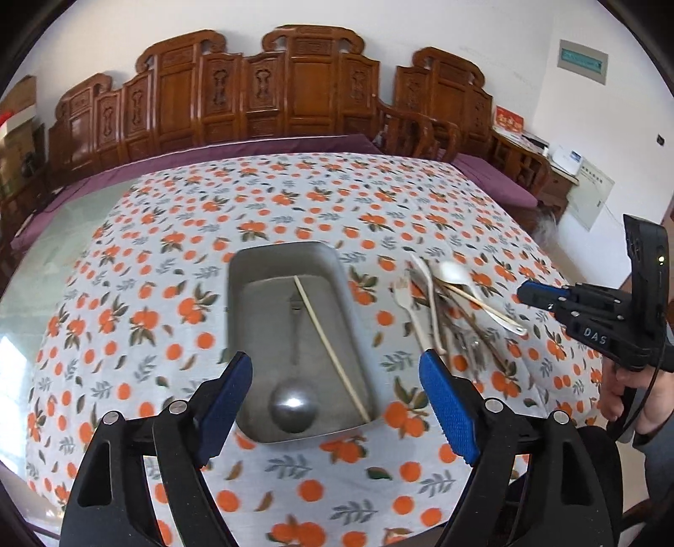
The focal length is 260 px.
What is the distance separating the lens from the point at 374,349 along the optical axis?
0.273 metres

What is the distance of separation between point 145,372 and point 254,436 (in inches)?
5.66

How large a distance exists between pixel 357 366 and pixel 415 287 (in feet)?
0.482

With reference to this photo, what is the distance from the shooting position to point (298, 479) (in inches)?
6.86

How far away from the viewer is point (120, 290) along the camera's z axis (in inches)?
11.15

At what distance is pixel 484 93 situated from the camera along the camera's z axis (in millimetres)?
1101

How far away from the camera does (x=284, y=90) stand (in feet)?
3.260

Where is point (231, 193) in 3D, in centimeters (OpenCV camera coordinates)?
(-21.5, -19.1, 47.6)

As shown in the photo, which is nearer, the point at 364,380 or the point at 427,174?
the point at 364,380

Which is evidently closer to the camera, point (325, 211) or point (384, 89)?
point (325, 211)

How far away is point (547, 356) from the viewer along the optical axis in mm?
275

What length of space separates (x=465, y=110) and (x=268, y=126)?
3.832 ft

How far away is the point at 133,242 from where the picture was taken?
1.159 ft

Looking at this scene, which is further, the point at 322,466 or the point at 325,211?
the point at 325,211

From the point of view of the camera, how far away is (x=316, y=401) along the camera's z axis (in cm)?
22.6

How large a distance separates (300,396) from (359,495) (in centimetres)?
10.9

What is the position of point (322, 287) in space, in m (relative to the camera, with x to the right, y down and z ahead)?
(-0.017, 0.001, 0.322)

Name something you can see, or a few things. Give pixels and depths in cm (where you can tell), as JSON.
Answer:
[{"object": "metal ladle", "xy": [294, 406], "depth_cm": 21.8}, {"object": "tablecloth", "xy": [295, 202], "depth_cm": 46.1}, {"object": "pale chopstick", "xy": [329, 345], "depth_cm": 26.9}, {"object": "metal tray", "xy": [237, 303]}]
